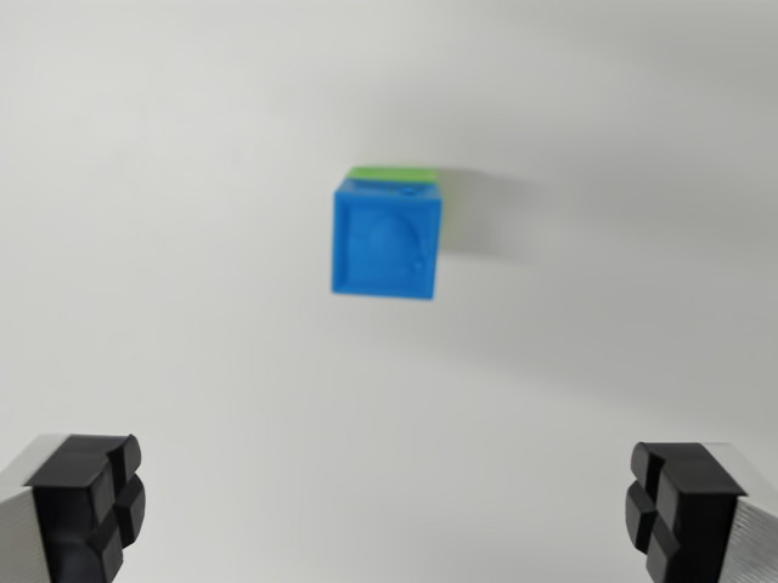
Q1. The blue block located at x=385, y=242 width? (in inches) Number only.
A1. 2.1

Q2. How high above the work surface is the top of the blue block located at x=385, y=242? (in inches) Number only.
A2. 4.1

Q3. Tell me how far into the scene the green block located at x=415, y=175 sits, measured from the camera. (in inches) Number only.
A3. 14.5

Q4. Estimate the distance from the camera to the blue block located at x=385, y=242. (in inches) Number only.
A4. 12.3

